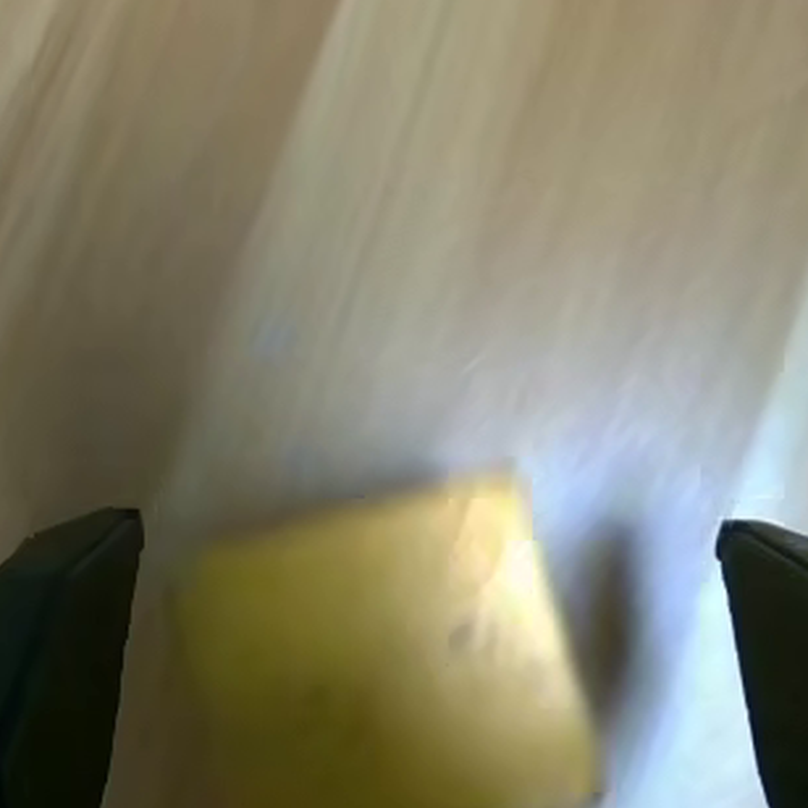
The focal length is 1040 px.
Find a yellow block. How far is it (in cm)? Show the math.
Position in the image: (386, 701)
Endpoints: (211, 740), (568, 642)
Apparent span = √((568 − 211)² + (740 − 642)²) = 370 px
Actual span ≈ 4.0 cm
Distance from the camera = focal length × actual span ÷ apparent span = 1040 × 4.0 ÷ 370 = 11.2 cm
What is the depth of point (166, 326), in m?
0.150
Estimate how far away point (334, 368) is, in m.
0.150
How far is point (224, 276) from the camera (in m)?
0.150
